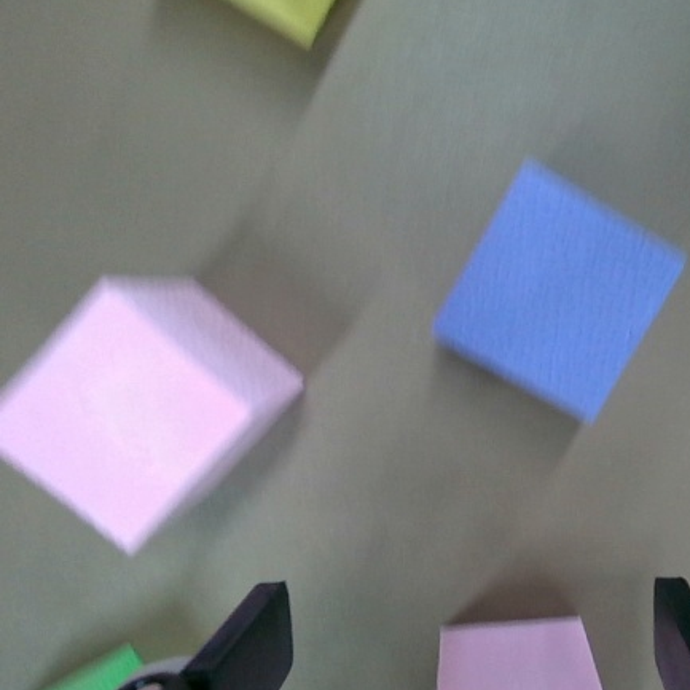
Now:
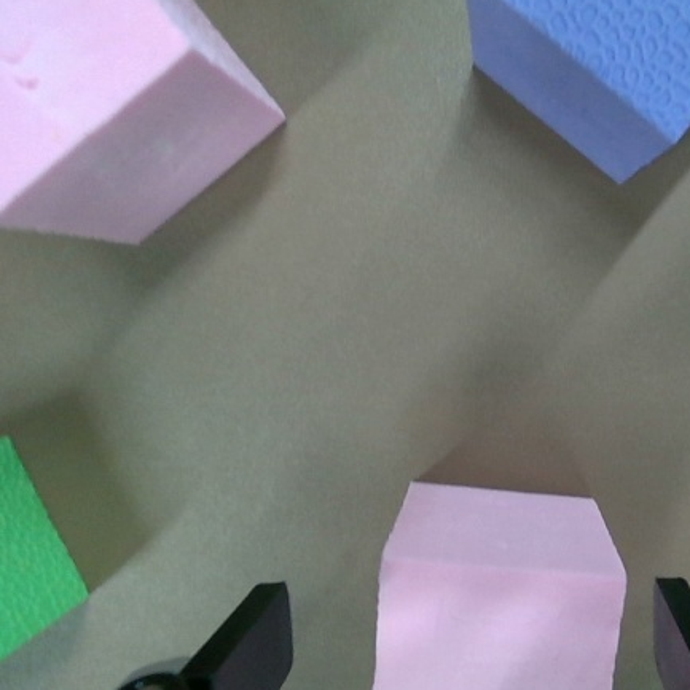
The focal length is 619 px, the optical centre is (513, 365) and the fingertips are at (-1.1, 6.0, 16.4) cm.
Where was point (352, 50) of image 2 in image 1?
[347, 323]
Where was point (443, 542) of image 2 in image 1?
out of view
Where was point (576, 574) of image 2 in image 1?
out of view
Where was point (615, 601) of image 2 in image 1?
out of view
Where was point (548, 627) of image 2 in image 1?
out of view
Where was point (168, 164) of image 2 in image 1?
[231, 455]
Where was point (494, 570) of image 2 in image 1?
out of view
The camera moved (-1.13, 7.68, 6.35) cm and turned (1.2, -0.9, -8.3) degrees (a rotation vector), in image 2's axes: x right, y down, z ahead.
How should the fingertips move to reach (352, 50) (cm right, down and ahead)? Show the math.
Same point in image 1: (347, 323)
Lens distortion: small
Corrected for the turn = (347, 323) rotated by (-1.2, 0.9, 8.3) degrees = (364, 313)
Shift in y = 313 - 50 = 263 px
Pixels from centre = 313 - 365 = -52 px
Depth = (focal length * move down - pixels from centre * move ahead) / shift = (619 * 7.68 - (-52) * 6.35) / 263 = (4753.92 - (-330.2)) / 263 = 5084.12 / 263 = 19.3 cm
Right of the camera: about -5.1 cm
Down from the camera: about -10.0 cm
From the fingertips = (right, down, depth) - fingertips = (-5.1, -10.0, 19.3) - (-1.1, 6.0, 16.4) = (-4.0, -16.0, 2.9) cm
Would the fingertips close on that exact spot? no
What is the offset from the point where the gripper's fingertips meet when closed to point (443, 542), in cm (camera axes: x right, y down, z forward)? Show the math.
Same point in image 1: out of view, so can't triangulate
Depth by eye: about 15.7 cm
Right of the camera = (x - centre x) * depth / focal length = (443 - 513) * 15.7 / 619 = -1.8 cm
Down from the camera = (y - centre y) * depth / focal length = (542 - 365) * 15.7 / 619 = 4.5 cm
From the fingertips = (right, down, depth) - fingertips = (-1.8, 4.5, 15.7) - (-1.1, 6.0, 16.4) = (-0.7, -1.5, -0.7) cm
Would the fingertips close on that exact spot? maybe
